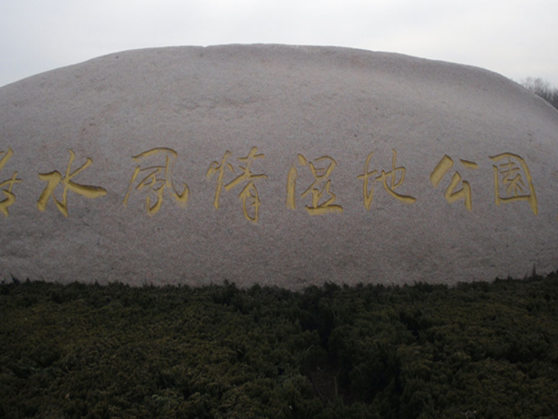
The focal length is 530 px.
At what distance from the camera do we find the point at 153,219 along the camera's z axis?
12.3 ft

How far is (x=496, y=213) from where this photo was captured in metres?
3.99

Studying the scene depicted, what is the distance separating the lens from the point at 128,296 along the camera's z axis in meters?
3.39

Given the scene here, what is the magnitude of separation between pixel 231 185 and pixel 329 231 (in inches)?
30.7

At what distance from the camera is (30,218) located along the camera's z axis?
12.6 feet

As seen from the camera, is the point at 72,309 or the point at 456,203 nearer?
the point at 72,309

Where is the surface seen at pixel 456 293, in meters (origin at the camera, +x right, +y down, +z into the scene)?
(1.17, 0.55, 3.53)

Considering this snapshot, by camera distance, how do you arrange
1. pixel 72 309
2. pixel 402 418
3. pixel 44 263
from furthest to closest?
1. pixel 44 263
2. pixel 72 309
3. pixel 402 418

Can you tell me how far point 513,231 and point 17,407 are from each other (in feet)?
11.2

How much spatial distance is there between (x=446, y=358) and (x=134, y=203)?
233cm

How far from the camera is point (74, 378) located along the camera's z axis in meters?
2.40

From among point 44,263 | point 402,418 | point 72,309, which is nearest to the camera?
point 402,418

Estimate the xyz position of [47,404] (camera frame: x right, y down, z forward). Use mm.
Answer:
(-956, 801, 2224)

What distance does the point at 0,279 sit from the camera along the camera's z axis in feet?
12.5

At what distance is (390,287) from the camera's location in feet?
12.0

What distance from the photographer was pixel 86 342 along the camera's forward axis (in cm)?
275

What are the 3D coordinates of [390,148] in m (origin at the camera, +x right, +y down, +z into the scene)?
(0.85, -0.46, 4.00)

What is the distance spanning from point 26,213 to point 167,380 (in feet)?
6.91

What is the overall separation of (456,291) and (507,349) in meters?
0.87

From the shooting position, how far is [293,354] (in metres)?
2.83

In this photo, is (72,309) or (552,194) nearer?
(72,309)

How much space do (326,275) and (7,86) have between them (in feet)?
10.8
